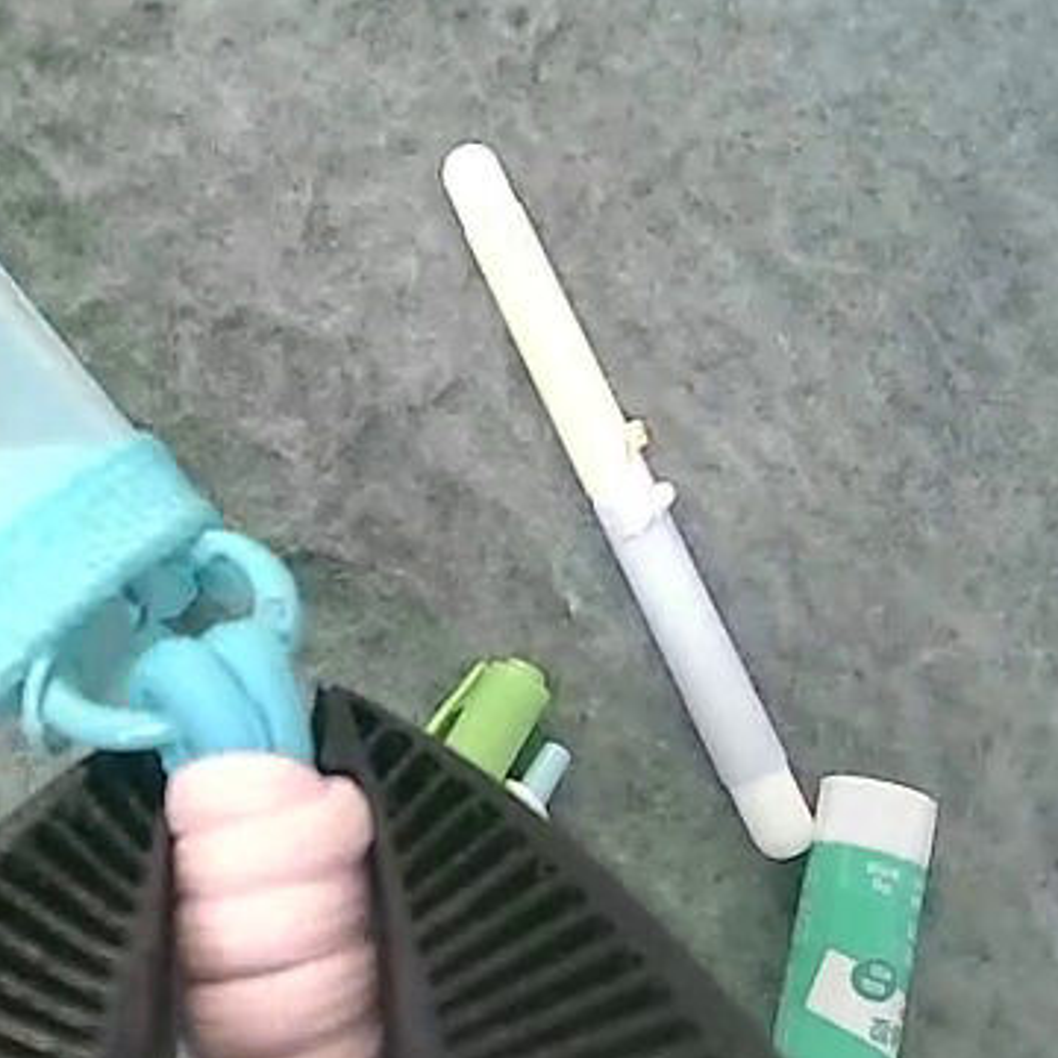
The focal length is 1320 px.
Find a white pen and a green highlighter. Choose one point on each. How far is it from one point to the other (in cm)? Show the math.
White pen: at (603, 439), depth ≈ 24.5 cm
Green highlighter: at (486, 718), depth ≈ 22.7 cm
Gap in the image plane ≈ 5.4 cm
Depth gap = 24.5 - 22.7 = 1.8 cm
Total distance = √(gap in the image plane² + depth gap²) = √(5.4² + 1.8²) = 5.7 cm
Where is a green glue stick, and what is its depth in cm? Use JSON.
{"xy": [865, 886], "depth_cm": 22.4}
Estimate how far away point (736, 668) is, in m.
0.239
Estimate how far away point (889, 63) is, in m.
0.295
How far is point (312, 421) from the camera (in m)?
0.244
